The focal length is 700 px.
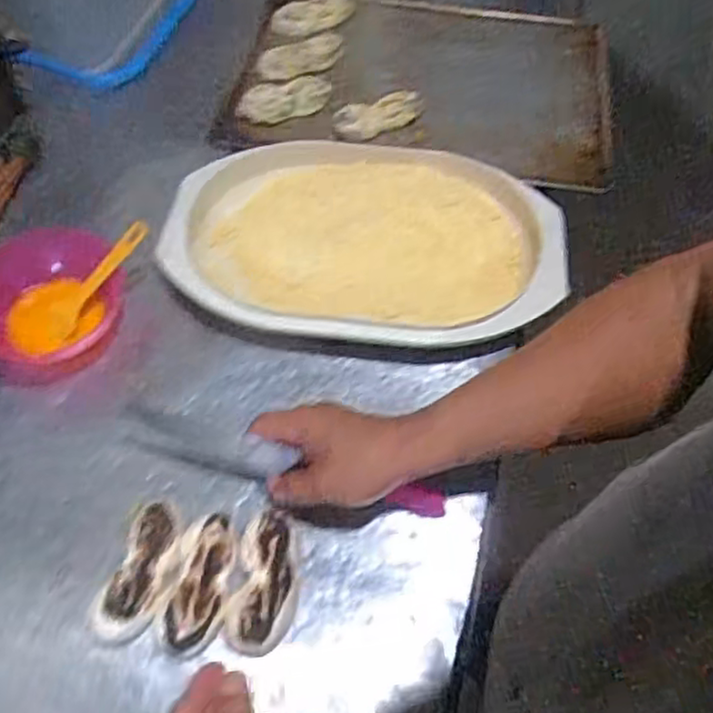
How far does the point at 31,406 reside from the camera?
0.638m

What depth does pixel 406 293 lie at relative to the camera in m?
0.677

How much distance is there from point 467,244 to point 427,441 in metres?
0.262

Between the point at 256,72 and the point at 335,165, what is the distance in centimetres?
19.3

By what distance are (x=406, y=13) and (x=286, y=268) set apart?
17.76 inches

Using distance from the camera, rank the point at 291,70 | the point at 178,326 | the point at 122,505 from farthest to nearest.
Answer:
the point at 291,70 → the point at 178,326 → the point at 122,505

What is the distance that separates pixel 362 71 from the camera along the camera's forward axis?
84.7 centimetres

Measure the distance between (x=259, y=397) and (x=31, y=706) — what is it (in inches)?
11.12

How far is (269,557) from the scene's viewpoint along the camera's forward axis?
20.81 inches

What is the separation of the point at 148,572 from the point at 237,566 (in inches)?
2.54

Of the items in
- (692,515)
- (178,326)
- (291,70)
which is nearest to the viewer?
(692,515)

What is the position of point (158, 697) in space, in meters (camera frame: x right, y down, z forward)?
(-0.140, 0.240, 0.507)

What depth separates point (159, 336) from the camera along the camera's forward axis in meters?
0.666

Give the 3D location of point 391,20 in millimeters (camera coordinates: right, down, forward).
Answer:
(46, -442, 908)

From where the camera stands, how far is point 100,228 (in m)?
0.791

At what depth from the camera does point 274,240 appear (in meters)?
0.704

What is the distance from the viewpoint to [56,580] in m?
0.552

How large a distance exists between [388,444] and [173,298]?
0.284m

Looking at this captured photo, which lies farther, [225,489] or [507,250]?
[507,250]

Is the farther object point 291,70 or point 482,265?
point 291,70

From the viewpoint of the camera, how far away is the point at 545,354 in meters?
0.504

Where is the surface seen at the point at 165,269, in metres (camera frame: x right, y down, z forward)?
(-0.189, -0.087, 0.692)

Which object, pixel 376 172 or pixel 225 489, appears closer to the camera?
pixel 225 489
